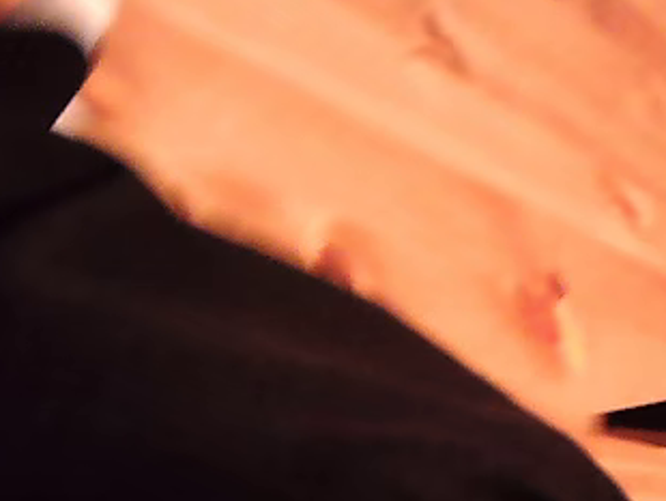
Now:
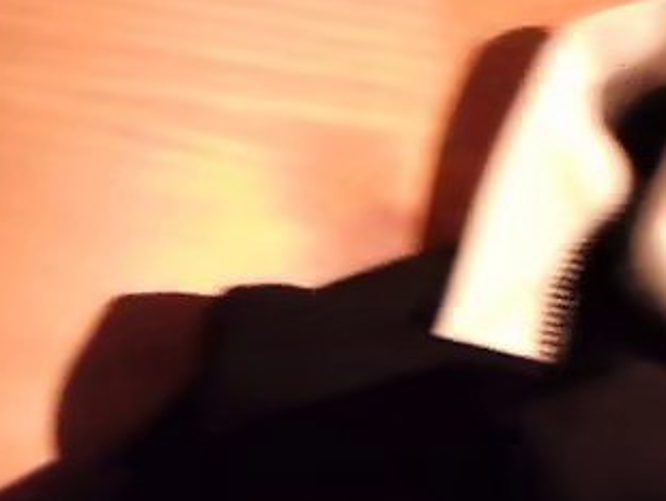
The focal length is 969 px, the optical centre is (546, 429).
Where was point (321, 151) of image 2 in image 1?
out of view
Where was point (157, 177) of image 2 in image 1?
out of view
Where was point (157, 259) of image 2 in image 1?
out of view
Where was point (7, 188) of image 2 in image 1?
out of view
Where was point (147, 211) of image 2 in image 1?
out of view
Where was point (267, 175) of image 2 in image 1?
out of view
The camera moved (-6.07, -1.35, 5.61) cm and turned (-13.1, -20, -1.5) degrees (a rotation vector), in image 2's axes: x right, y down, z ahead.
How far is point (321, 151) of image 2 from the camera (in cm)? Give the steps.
In image 1: out of view, so can't triangulate
Estimated depth ≈ 18.0 cm
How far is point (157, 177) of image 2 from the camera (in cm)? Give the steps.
In image 1: out of view, so can't triangulate
Estimated depth ≈ 16.4 cm
